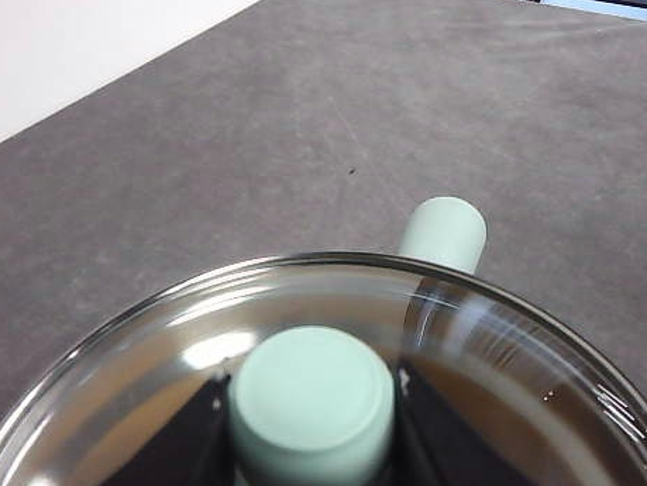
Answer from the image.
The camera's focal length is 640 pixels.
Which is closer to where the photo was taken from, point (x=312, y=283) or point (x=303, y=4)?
point (x=312, y=283)
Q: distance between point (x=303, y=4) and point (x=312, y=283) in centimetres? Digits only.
64.2
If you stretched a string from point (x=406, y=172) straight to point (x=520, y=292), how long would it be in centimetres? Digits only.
14.1
